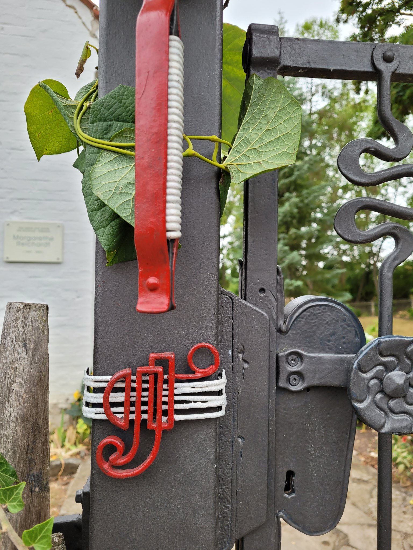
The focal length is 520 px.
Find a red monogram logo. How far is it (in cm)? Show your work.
Position in the image: (151, 422)
Endpoints: (103, 471), (201, 343)
Apparent span = sqrt((201 - 103)^2 + (471 - 343)^2) = 161 px
Actual span: about 12.8 cm
Distance = focal length * actual span / apparent span = 520 * 12.8 / 161 = 41.3 cm
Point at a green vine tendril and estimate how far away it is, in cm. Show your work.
Position in the image: (124, 146)
Endpoints: (73, 119), (227, 168)
Apparent span = sqrt((227 - 73)^2 + (168 - 119)^2) = 162 px
Actual span: about 13.0 cm
Distance = focal length * actual span / apparent span = 520 * 13.0 / 162 = 41.7 cm
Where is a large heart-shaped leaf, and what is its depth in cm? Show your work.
Position in the image: (232, 79)
Endpoints: (230, 142), (233, 25)
Apparent span = sqrt((233 - 230)^2 + (142 - 25)^2) = 117 px
Actual span: about 11.9 cm
Distance = focal length * actual span / apparent span = 520 * 11.9 / 117 = 52.9 cm
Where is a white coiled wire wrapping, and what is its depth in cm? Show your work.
Position in the image: (174, 137)
Endpoints: (173, 238), (176, 37)
Apparent span = sqrt((176 - 173)^2 + (238 - 37)^2) = 201 px
Actual span: about 14.1 cm
Distance = focal length * actual span / apparent span = 520 * 14.1 / 201 = 36.5 cm
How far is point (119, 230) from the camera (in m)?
0.406
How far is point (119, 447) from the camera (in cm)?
41.3
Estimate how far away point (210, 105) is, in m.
0.444
